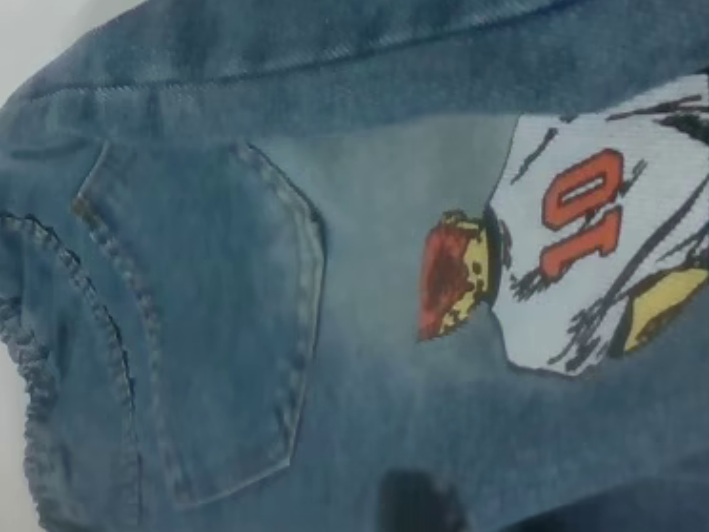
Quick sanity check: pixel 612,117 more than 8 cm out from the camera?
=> Yep.
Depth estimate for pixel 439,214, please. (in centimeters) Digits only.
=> 23.5
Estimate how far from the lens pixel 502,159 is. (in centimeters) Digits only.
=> 21.4
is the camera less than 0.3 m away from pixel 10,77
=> Nope.
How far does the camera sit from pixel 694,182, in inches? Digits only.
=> 6.9
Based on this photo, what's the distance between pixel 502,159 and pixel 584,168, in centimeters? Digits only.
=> 2.2
